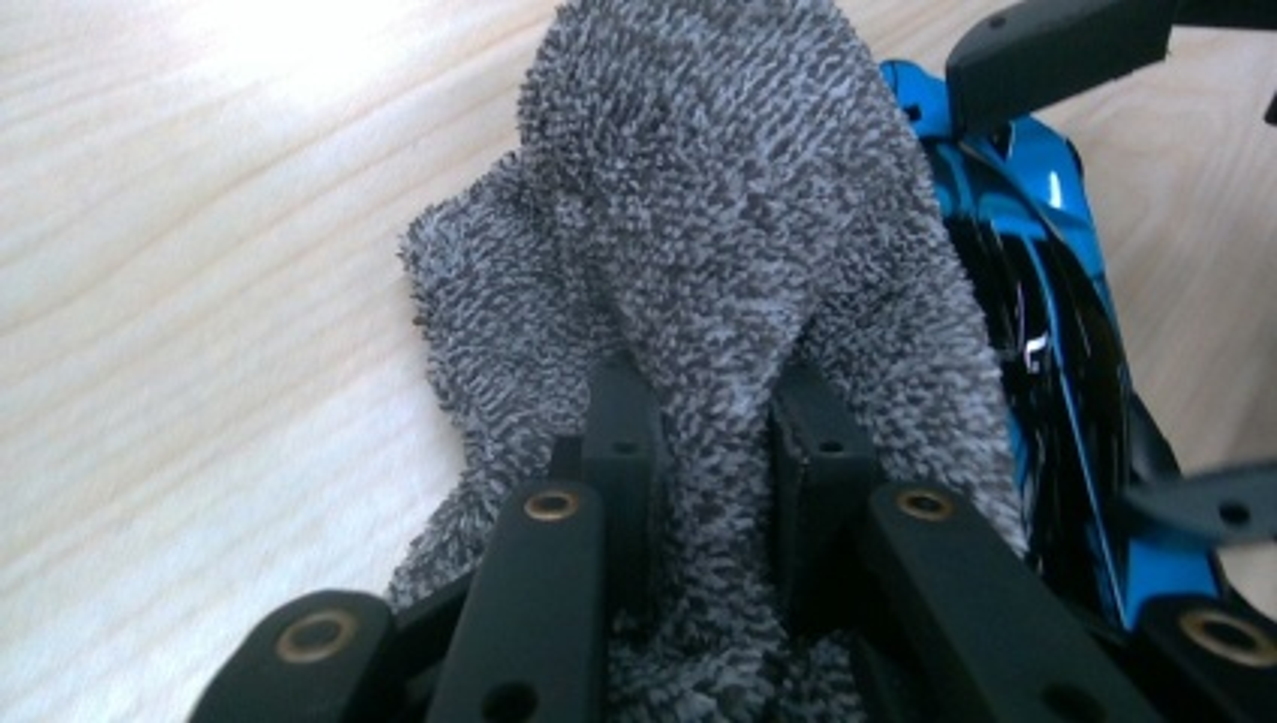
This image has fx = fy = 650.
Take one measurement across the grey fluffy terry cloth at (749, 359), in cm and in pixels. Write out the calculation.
Physical size ≈ 7.9 cm
Opposite edges: (432, 359), (992, 359)
Apparent size = 992 - 432 = 560 px
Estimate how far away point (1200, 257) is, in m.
0.18
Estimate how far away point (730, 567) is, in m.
0.08
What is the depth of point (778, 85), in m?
0.08
